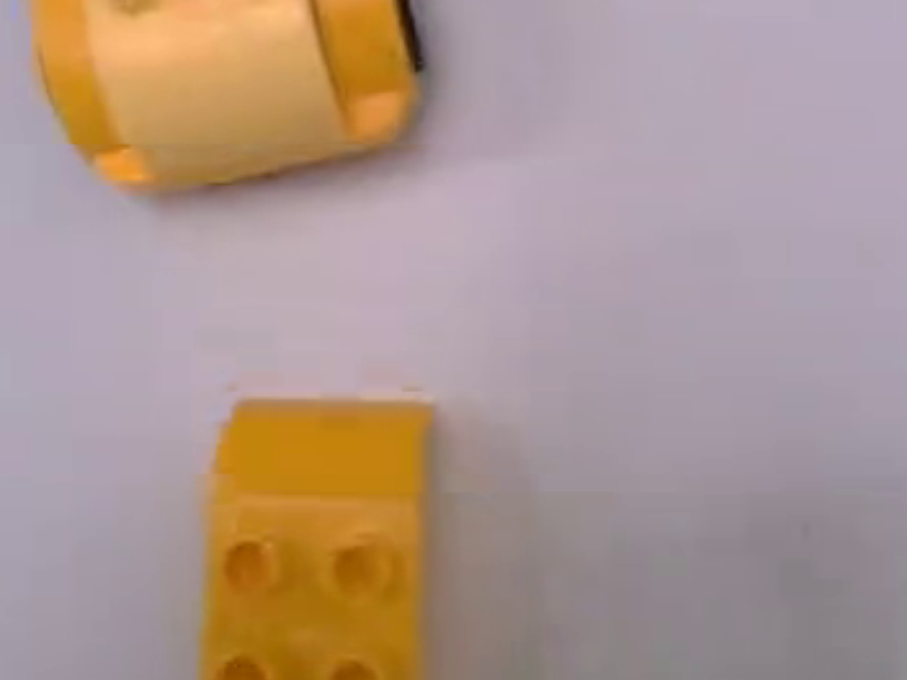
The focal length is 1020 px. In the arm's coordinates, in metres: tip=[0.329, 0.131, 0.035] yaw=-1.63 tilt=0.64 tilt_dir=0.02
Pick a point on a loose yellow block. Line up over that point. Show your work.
Loose yellow block: at (318, 642)
Spot straight below the gripper: (480, 530)
Offset right in the picture ≈ -0.022 m
Offset up in the picture ≈ -0.013 m
Picture right, in the arm's axes = (cos(yaw), sin(yaw)) = (cos(-1.63), sin(-1.63)) = (-0.059, -0.998)
Picture up, in the arm's axes = (-sin(yaw), cos(yaw)) = (0.998, -0.059)
Move = offset right × picture right + offset up × picture up = -0.022 × (-0.059, -0.998) + (-0.013) × (0.998, -0.059) = (-0.012, 0.023) m
Target = tip + move = (0.329, 0.131) + (-0.012, 0.023) = (0.317, 0.154) m
Distance to move = √((-0.012)² + 0.023²) = 0.026 m
Lined up before moving (within 0.02 m)? 0.026 ≥ 0.02, so no
